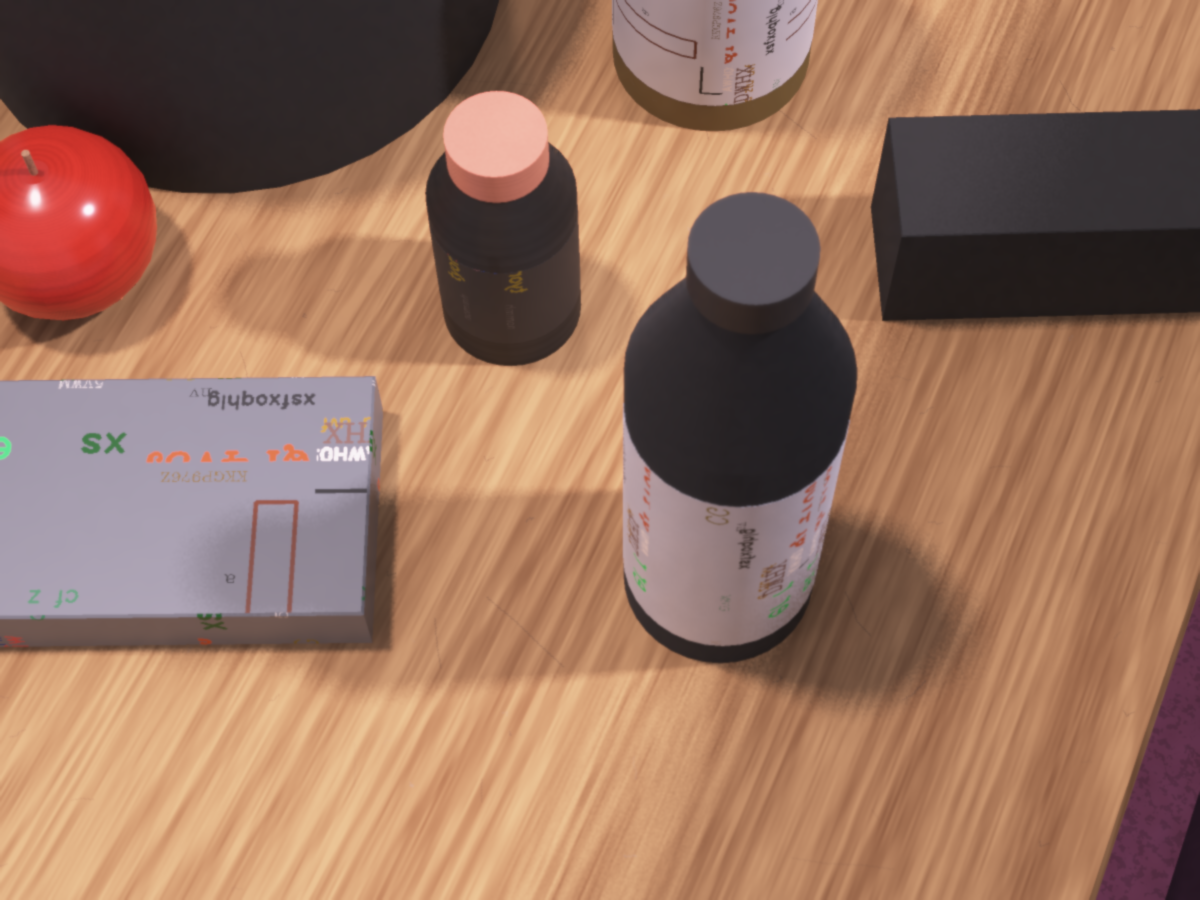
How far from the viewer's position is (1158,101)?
0.696 meters

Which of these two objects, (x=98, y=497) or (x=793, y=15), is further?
(x=793, y=15)

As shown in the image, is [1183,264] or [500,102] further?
[1183,264]

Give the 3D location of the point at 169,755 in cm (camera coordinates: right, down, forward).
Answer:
(-12.8, 9.1, 59.4)

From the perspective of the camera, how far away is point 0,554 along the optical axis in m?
0.597

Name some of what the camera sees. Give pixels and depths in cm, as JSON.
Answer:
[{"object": "bottle", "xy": [504, 232], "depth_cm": 58.7}]

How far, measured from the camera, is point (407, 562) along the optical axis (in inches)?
24.44

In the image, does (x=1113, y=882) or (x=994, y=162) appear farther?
(x=1113, y=882)

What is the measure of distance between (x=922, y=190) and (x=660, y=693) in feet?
0.574

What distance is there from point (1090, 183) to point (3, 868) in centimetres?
38.5

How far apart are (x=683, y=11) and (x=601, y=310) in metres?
0.100

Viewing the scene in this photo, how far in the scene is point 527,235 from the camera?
0.589 meters

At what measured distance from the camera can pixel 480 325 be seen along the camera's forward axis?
0.631 metres

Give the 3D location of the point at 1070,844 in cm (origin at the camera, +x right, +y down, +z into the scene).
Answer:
(13.6, 11.4, 57.9)

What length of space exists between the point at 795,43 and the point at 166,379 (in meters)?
0.235

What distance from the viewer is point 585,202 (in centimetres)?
68.0

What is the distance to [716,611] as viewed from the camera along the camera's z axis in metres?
0.568

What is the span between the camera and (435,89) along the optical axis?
68.9 centimetres
